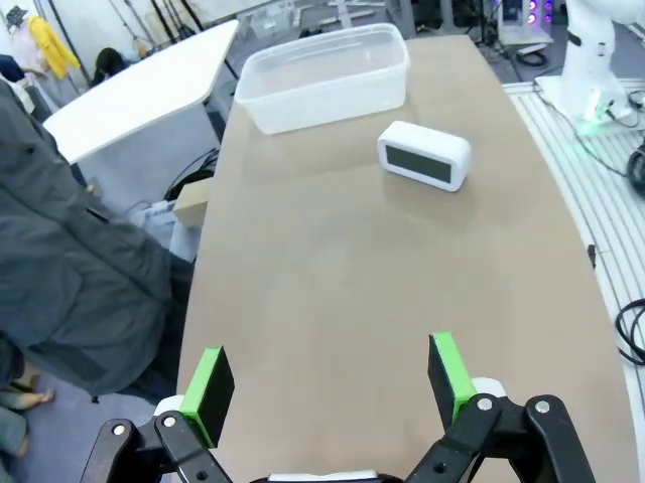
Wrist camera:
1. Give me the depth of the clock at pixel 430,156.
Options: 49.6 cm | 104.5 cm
49.6 cm
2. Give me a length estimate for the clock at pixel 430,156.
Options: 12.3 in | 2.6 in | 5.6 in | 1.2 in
5.6 in
